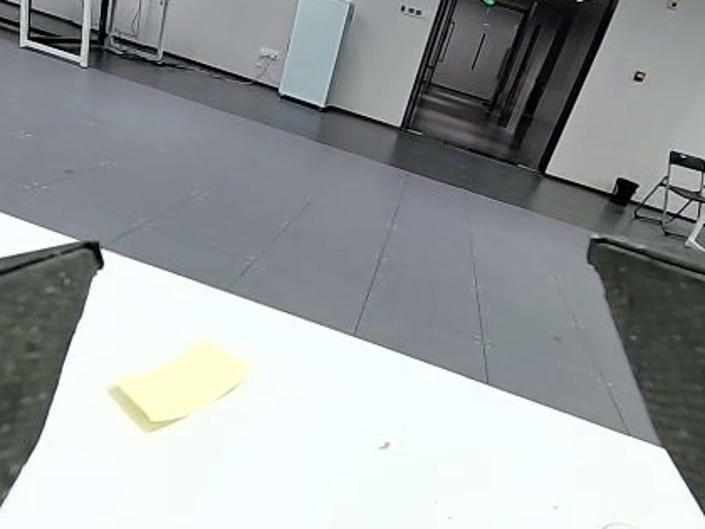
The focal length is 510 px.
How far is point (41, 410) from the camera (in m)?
0.081
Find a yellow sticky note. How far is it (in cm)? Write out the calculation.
Location: (173, 390)
Edges: (137, 405), (237, 358)
Size in pixels = sqrt((237 - 137)^2 + (405 - 358)^2) = 110 px
Actual size: about 8.5 cm
Depth = focal length * actual size / size in pixels = 510 * 8.5 / 110 = 39.4 cm
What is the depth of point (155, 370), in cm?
38.4
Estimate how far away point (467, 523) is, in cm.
34.2
